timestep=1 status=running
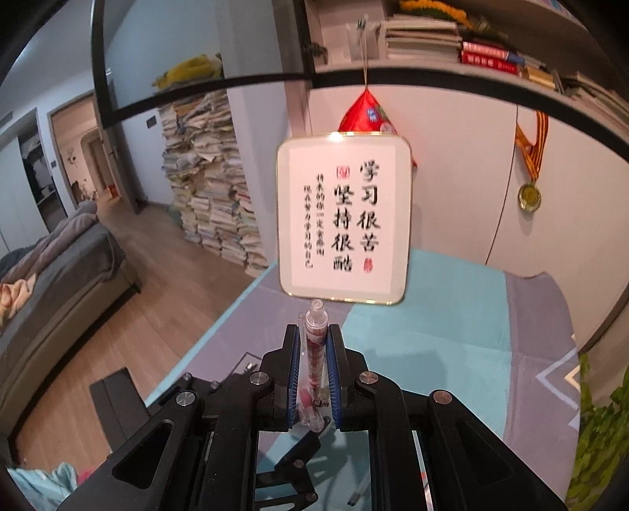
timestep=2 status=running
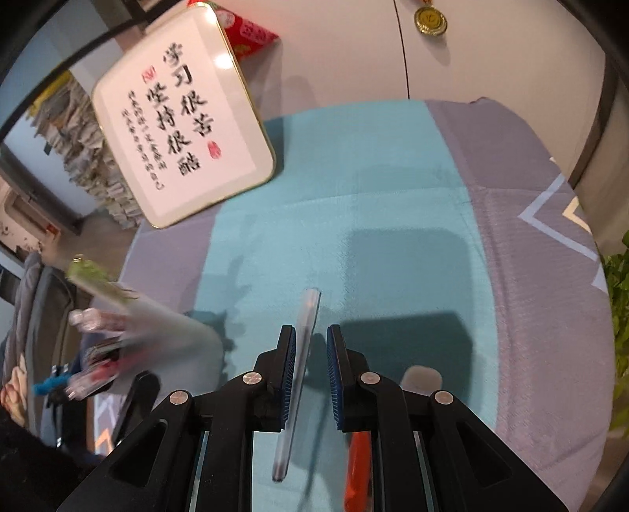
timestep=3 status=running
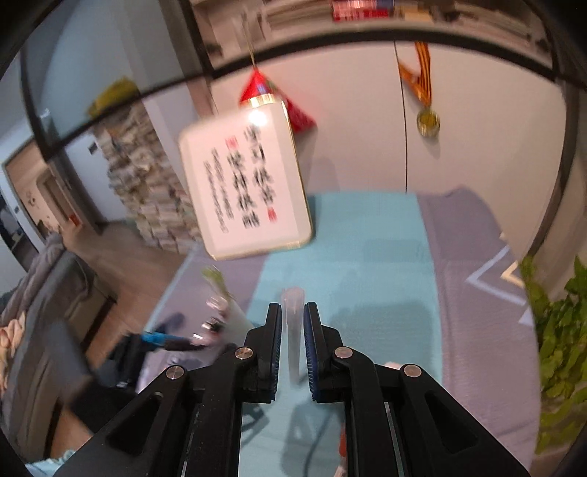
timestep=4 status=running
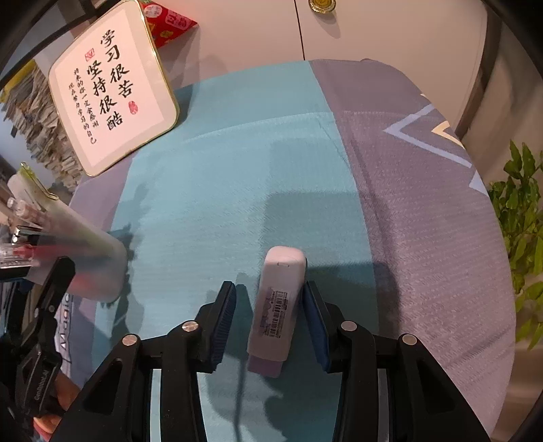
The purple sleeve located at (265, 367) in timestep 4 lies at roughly 10cm from the camera.
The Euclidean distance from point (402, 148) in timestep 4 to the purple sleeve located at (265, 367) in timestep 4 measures 21cm.
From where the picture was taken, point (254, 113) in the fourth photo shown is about 21cm away.
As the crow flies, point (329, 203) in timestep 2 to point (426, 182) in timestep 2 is 9cm.
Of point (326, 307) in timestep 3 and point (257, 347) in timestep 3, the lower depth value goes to point (257, 347) in timestep 3.
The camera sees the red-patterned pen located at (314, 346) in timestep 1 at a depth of 12cm.
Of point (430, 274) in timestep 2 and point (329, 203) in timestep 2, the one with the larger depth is point (329, 203) in timestep 2.
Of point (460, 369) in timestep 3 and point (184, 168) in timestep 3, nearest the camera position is point (460, 369) in timestep 3.
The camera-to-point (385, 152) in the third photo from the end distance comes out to 22cm.
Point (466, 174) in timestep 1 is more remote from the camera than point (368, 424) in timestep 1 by 37cm.
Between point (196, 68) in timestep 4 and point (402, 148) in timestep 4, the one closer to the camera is point (402, 148) in timestep 4.
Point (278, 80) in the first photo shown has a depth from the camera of 42cm.
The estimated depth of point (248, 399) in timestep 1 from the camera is 7cm.
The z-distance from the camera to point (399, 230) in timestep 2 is 18cm.
